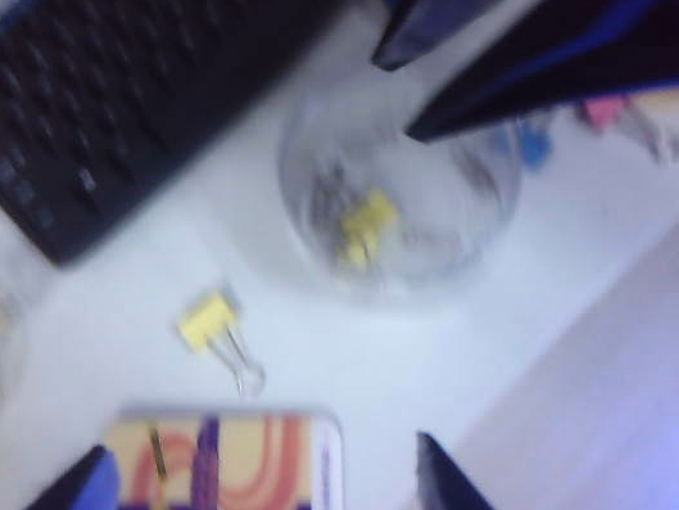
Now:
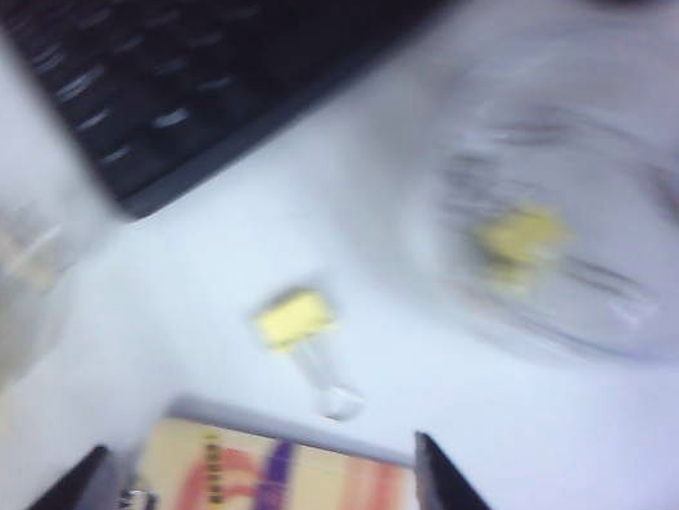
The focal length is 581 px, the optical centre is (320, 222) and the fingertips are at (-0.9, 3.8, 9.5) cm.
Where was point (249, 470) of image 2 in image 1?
[187, 447]
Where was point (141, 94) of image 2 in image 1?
[62, 168]
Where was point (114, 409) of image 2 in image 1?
[74, 424]
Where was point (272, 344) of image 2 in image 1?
[194, 344]
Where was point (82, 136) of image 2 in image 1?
[19, 208]
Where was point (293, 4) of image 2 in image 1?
[171, 85]
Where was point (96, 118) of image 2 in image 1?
[31, 193]
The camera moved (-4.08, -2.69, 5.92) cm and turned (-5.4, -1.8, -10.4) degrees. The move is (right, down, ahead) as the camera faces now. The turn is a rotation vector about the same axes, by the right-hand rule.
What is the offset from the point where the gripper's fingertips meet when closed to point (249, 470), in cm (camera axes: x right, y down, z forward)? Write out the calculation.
In image 1: (187, 447)
Lens distortion: small
Corrected for the turn = (187, 447) rotated by (5.4, 1.8, 10.4) degrees = (177, 360)
Shift in y = 360 − 470 = -110 px
Pixels from centre = 360 − 222 = 138 px
Depth = (focal length × move down − pixels from centre × move ahead) ÷ shift = (581 × (-2.69) − 138 × 5.92) ÷ (-110) = (-1562.89 − 816.96) ÷ (-110) = -2379.85 ÷ (-110) = 21.6 cm
Right of the camera = (x − centre x) × depth ÷ focal length = (249 − 320) × 21.6 ÷ 581 = -2.6 cm
Down from the camera = (y − centre y) × depth ÷ focal length = (470 − 222) × 21.6 ÷ 581 = 9.2 cm
From the fingertips = (right, down, depth) − fingertips = (-2.6, 9.2, 21.6) − (-0.9, 3.8, 9.5) = (-1.7, 5.4, 12.1) cm
Between the fingers? no
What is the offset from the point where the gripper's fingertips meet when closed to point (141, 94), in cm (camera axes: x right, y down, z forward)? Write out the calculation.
In image 1: (62, 168)
Lens distortion: small
Corrected for the turn = (62, 168) rotated by (5.4, 1.8, 10.4) degrees = (98, 69)
Shift in x = 98 − 141 = -43 px
Pixels from centre = 98 − 320 = -222 px
Depth = (focal length × move right − pixels from centre × move ahead) ÷ shift = (581 × (-4.08) − (-222) × 5.92) ÷ (-43) = (-2370.48 − (-1314.24)) ÷ (-43) = -1056.24 ÷ (-43) = 24.6 cm
Right of the camera = (x − centre x) × depth ÷ focal length = (141 − 320) × 24.6 ÷ 581 = -7.6 cm
Down from the camera = (y − centre y) × depth ÷ focal length = (94 − 222) × 24.6 ÷ 581 = -5.4 cm
From the fingertips = (right, down, depth) − fingertips = (-7.6, -5.4, 24.6) − (-0.9, 3.8, 9.5) = (-6.7, -9.2, 15.1) cm
Between the fingers? no
